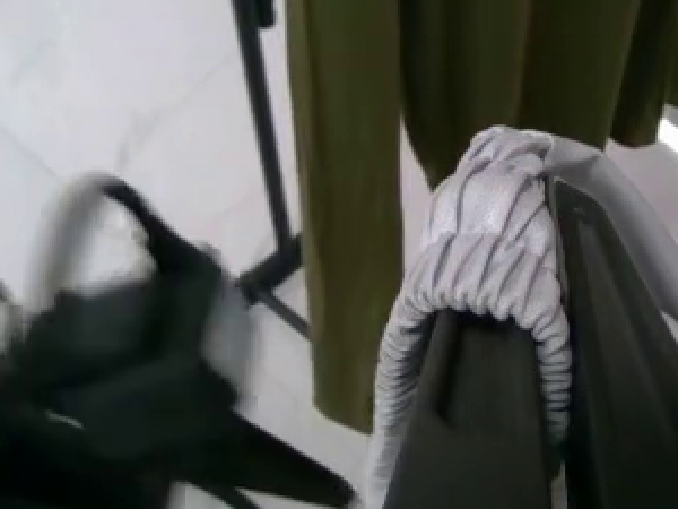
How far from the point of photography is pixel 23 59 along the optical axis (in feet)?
4.980

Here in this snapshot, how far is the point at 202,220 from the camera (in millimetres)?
1247

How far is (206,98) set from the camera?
142.0 centimetres

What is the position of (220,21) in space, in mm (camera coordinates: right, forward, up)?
(-238, 1547, 482)

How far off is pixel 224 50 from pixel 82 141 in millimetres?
326

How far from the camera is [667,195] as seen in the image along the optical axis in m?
1.215

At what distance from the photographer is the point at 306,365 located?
1088 mm

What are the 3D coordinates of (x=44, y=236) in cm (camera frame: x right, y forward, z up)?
(-45.7, 124.8, 3.1)

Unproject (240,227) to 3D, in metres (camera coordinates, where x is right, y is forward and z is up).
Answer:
(-0.153, 1.236, 0.046)

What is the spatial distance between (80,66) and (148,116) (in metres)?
0.208

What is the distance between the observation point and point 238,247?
3.972ft

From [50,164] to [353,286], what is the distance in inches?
39.57

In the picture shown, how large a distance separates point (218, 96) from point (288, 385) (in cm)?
62.0

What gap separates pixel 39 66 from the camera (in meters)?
1.505

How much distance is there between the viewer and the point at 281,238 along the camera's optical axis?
1123 millimetres

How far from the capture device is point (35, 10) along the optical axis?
1.607m

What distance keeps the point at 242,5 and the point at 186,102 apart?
2.111 feet
